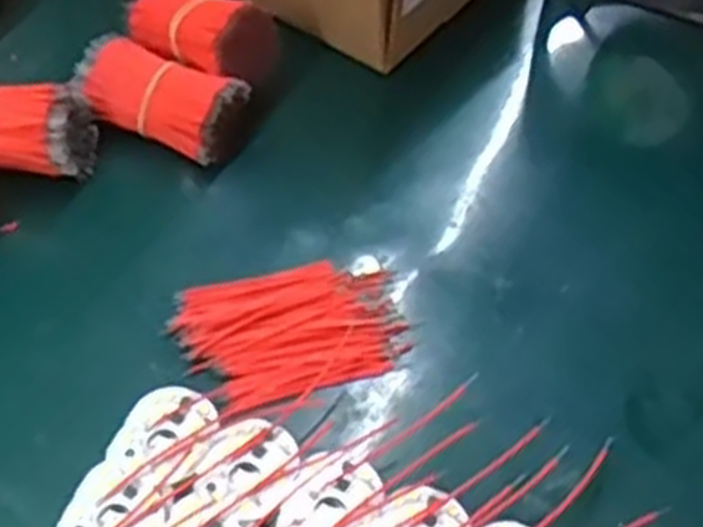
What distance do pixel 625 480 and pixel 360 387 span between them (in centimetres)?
9.9

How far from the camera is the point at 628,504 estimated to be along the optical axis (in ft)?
1.226

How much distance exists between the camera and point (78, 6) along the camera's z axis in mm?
590

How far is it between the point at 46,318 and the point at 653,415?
230 millimetres

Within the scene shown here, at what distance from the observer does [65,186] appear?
454mm

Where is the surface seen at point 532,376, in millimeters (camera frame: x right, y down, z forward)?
(68, 42, 405)

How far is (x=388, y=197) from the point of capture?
46.1 cm

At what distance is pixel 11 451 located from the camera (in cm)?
37.5

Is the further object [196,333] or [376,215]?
[376,215]

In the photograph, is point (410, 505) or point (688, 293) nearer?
point (410, 505)

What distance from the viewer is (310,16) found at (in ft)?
1.694

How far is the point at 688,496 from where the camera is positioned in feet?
1.234

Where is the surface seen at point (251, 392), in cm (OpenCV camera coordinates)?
(-3.6, 4.6, 38.8)

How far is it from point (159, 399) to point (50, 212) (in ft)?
0.364

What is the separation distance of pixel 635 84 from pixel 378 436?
291 mm

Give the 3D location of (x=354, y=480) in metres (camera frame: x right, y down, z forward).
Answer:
(0.001, 0.072, 0.361)

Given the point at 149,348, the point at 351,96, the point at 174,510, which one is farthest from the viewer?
the point at 351,96

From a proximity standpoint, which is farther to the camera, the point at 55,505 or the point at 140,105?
the point at 140,105

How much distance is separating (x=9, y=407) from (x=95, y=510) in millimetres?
59

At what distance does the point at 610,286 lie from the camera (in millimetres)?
431

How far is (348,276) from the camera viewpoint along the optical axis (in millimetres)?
425

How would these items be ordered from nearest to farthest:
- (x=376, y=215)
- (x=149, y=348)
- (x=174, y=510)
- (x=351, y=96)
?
(x=174, y=510) → (x=149, y=348) → (x=376, y=215) → (x=351, y=96)

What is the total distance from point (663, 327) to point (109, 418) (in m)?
0.211
